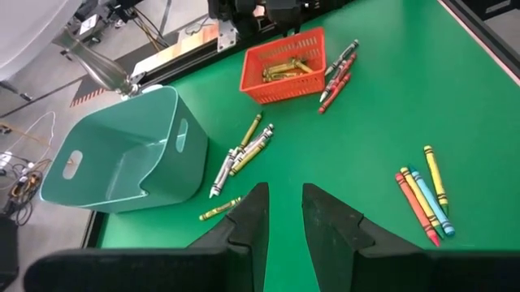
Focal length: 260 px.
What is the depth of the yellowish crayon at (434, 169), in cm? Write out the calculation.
Real size ≈ 8.9 cm
Edges: (427, 145), (447, 216)
Size in the image = √((447 - 427)² + (216 - 145)²) = 74 px
Depth = focal length × real size / size in the image = 260 × 8.9 / 74 = 31.3 cm
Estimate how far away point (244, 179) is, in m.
0.43
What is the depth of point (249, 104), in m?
0.52
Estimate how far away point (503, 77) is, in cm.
34.4
